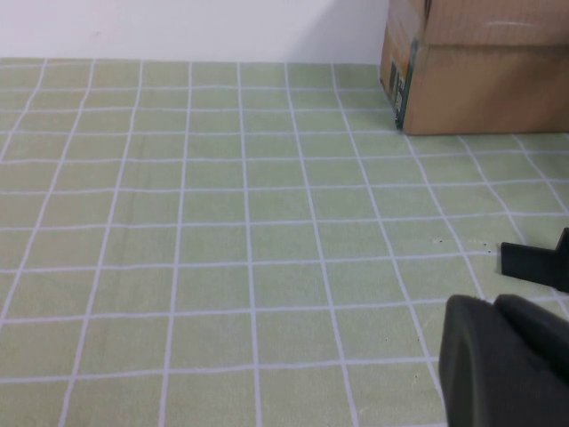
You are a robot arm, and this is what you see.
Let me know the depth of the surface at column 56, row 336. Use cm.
31.2

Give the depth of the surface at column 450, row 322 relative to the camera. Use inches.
4.3

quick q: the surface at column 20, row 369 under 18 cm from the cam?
No.

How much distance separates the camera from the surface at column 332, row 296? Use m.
0.341

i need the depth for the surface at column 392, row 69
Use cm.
51.4

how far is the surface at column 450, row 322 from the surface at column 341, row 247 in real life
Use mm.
266

